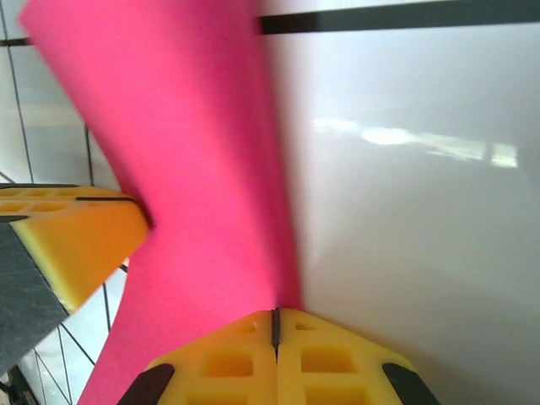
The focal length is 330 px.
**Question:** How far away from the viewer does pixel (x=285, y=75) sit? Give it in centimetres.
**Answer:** Looks like 7.7 centimetres.

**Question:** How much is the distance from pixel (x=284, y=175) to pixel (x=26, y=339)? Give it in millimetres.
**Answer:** roughly 101 millimetres

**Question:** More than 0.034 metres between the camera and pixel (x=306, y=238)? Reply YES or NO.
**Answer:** YES

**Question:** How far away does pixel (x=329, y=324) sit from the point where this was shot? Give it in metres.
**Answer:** Close to 0.080 metres.

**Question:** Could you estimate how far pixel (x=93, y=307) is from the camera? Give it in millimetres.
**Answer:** Maybe 202 millimetres.

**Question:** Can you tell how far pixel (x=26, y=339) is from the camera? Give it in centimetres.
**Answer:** Estimated at 10.8 centimetres.

